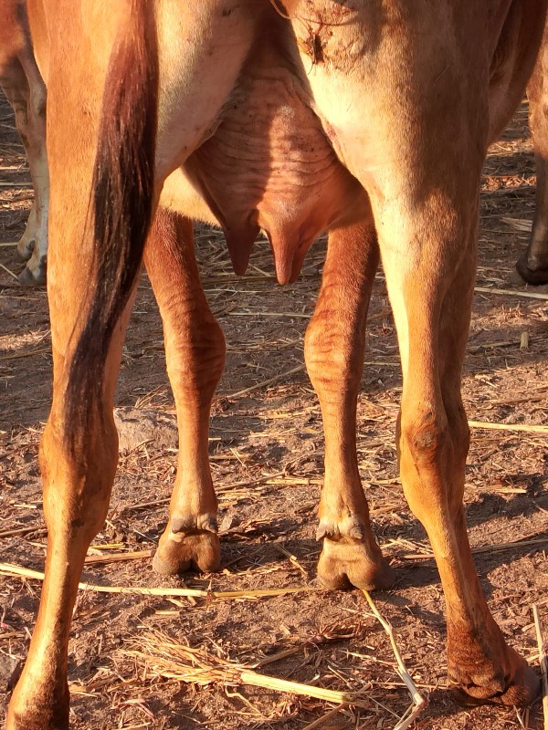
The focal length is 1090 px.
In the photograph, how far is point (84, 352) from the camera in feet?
7.88

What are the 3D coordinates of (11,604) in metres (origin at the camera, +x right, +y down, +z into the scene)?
(-0.81, 0.74, 3.35)

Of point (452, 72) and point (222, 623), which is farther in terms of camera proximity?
point (222, 623)

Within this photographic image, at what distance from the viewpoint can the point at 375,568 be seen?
3.45 meters

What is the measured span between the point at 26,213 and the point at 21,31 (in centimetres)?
162

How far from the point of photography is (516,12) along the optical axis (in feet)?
10.00

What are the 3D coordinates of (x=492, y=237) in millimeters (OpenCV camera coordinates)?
(1434, -835, 7121)

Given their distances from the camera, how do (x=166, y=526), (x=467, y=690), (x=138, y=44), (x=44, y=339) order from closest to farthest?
(x=138, y=44) < (x=467, y=690) < (x=166, y=526) < (x=44, y=339)

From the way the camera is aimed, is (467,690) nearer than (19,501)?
Yes

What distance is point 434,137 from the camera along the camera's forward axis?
7.73 ft

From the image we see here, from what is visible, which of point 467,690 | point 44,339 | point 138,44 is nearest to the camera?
point 138,44

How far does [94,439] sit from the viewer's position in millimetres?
2475

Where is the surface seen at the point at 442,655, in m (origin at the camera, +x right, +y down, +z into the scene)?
(0.47, 0.82, 3.06)

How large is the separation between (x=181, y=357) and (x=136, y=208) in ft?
4.25

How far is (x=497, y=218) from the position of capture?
745 cm

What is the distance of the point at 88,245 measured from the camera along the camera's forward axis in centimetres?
243

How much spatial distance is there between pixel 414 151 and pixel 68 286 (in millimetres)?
828

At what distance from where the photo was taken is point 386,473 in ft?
13.8

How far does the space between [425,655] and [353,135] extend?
1.51 metres

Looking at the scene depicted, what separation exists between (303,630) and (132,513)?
3.29ft

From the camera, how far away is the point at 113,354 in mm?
2432

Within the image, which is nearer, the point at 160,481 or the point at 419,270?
the point at 419,270

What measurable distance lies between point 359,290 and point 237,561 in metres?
1.00
